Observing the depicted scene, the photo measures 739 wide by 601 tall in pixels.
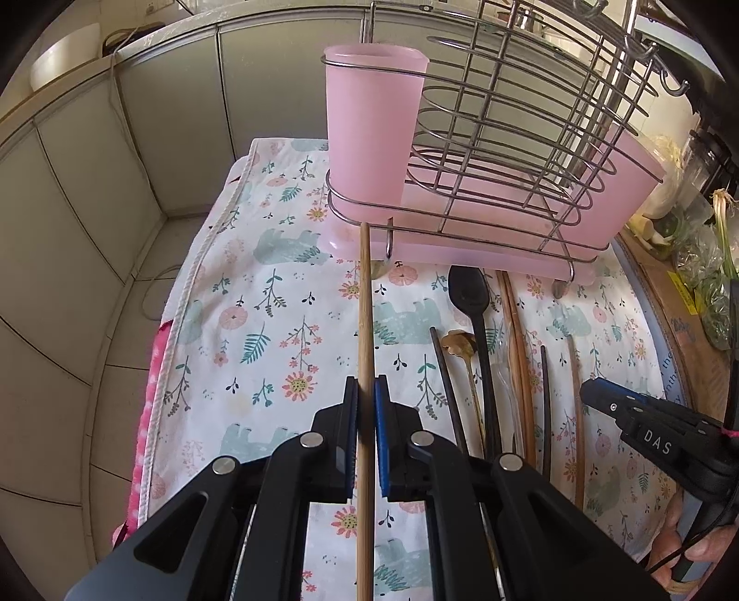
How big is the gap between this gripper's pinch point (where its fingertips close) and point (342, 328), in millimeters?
77

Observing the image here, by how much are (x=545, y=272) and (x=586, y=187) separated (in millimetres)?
88

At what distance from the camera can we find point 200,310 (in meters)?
0.193

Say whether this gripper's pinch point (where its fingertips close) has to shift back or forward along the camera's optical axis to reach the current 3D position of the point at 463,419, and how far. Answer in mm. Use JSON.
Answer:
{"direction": "forward", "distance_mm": 45}

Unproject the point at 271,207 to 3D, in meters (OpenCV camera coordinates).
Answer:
(-0.096, -0.106, 0.260)

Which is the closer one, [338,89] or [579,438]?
[338,89]

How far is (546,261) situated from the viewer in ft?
0.689

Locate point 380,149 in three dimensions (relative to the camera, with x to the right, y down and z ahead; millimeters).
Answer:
(8, -99, 152)

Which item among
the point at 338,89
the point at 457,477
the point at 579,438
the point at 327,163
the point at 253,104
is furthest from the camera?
the point at 253,104

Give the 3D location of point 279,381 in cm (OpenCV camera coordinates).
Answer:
(-5.9, 4.5, 18.1)

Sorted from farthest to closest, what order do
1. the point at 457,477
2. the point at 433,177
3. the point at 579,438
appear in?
the point at 433,177
the point at 579,438
the point at 457,477

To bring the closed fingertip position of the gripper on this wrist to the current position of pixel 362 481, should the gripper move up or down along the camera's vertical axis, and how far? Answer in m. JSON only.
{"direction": "down", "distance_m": 0.033}

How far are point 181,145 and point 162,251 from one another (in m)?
0.396

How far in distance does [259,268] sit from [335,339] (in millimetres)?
92

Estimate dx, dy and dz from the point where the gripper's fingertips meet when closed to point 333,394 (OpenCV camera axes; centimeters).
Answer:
(-2.2, 1.8, 5.0)

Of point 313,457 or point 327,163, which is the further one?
point 327,163

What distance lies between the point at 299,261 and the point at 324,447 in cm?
18.1

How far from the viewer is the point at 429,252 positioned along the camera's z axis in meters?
0.207

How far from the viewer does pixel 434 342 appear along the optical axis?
0.198 m

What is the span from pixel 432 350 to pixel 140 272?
107.0 cm

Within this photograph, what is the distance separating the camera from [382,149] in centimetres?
15.2

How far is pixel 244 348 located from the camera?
0.188 metres

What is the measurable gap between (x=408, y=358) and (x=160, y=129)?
1016 mm

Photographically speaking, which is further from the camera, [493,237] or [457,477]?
[493,237]

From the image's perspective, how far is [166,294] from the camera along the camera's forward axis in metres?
0.757

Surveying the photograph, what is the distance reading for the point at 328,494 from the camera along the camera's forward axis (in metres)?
0.064

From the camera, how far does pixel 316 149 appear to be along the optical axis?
29.6 cm
